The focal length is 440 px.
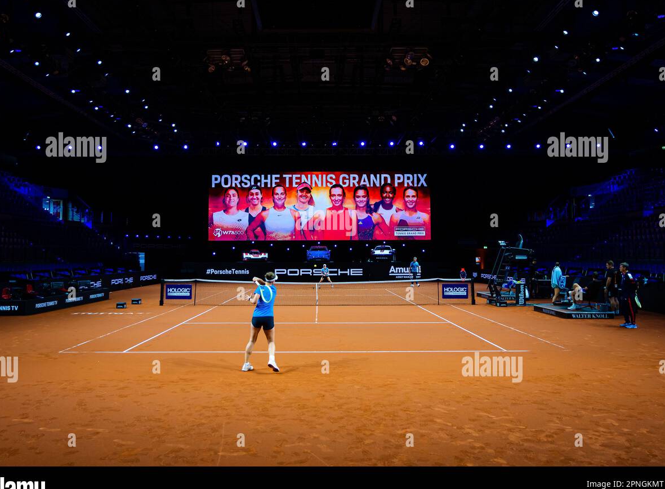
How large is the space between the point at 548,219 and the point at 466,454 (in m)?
41.9

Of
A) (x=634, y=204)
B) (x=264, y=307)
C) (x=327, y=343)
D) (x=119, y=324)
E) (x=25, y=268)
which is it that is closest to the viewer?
(x=264, y=307)

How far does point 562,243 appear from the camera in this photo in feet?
119

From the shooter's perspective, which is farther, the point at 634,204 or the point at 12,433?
the point at 634,204

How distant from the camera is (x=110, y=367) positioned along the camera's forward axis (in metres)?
9.44

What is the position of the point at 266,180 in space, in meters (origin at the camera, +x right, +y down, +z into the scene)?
(-5.53, -5.37, 36.49)

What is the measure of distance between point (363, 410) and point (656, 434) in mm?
3948

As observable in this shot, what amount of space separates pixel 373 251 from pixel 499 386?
31002mm

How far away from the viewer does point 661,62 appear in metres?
23.7

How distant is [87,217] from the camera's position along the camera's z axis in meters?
42.5

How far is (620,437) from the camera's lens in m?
5.74

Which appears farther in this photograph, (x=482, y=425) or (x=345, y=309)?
(x=345, y=309)

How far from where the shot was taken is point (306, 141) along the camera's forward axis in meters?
36.4

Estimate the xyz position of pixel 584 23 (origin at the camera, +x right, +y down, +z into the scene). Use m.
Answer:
(12.27, -10.78, 21.47)

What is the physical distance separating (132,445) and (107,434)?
59 cm

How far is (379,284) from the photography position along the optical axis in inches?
1409

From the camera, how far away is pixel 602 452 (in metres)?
5.28

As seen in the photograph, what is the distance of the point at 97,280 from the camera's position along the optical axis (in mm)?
26601

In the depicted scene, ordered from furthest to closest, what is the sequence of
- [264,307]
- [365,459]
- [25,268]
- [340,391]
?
[25,268] > [264,307] > [340,391] > [365,459]

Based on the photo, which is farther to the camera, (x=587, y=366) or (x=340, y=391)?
(x=587, y=366)

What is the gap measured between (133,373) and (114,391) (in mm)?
1256

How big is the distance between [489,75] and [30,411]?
89.4 ft

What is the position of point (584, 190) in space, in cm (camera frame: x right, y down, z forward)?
(2317, -499, 4035)
